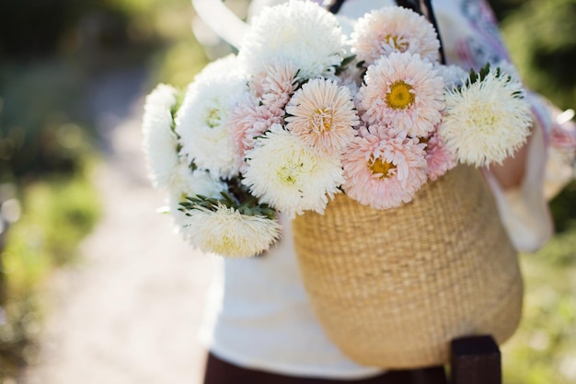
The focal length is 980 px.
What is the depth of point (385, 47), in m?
1.06
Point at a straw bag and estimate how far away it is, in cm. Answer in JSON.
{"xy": [410, 273], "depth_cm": 113.2}
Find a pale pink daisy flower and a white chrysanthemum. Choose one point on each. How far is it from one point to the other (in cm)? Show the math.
Pale pink daisy flower: pixel (394, 35), depth ≈ 107.9 cm
White chrysanthemum: pixel (210, 122), depth ≈ 108.6 cm
Offset in the image plane ≈ 22.4 cm
Depth offset = 108.6 − 107.9 = 0.7 cm
Total distance = √(offset in the image plane² + depth offset²) = √(22.4² + 0.7²) = 22.4 cm
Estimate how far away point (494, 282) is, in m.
1.17
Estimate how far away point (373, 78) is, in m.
1.03
